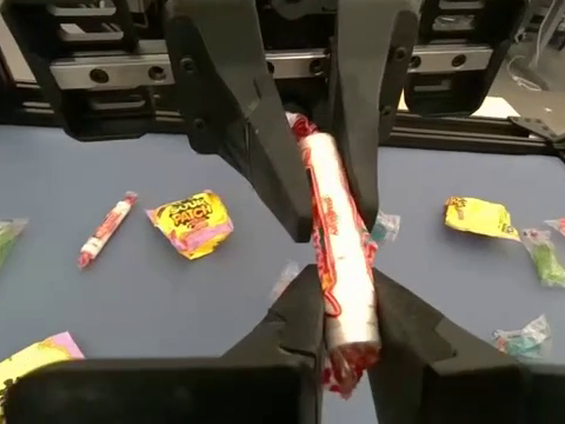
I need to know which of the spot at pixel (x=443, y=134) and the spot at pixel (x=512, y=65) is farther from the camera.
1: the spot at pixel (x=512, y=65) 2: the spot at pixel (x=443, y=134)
1
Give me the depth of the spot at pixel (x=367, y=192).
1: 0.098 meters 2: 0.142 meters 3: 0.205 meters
1
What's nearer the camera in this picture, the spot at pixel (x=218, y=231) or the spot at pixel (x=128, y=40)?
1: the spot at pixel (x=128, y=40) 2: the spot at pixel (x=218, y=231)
1
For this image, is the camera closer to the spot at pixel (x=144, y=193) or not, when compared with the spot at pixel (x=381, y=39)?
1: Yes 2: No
2
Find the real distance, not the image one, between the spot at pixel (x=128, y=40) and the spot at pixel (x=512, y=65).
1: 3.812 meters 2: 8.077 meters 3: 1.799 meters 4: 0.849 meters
1
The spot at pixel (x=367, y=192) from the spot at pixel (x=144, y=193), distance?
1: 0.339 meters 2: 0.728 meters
1
